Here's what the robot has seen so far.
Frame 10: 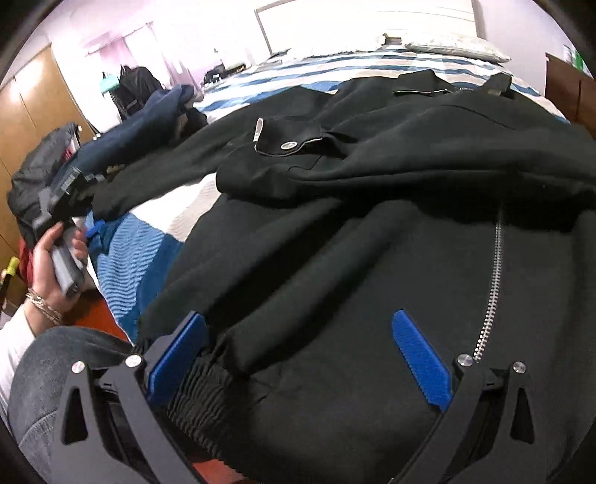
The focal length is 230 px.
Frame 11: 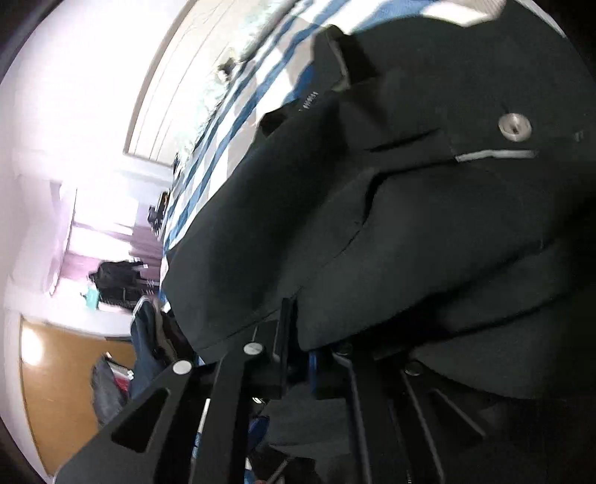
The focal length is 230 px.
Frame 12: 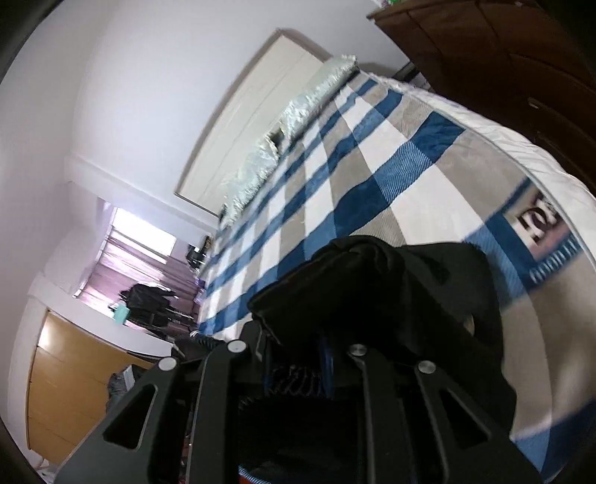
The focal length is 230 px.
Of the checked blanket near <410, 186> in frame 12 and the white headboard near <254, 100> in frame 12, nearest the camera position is the checked blanket.
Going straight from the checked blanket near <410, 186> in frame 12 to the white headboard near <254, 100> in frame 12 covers 59.4 inches.
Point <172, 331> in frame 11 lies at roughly 20.5 inches from the camera.
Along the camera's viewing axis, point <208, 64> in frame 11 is 42.1 inches out.
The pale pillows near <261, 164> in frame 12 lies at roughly 59.3 inches from the camera.
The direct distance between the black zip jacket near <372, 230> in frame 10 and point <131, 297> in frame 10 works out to 9.7 inches.
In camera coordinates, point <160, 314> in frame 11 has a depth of 22.4 inches.
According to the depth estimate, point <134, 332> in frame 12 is 85.5 inches from the camera.
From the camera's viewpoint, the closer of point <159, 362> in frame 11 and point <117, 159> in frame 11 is point <159, 362> in frame 11.
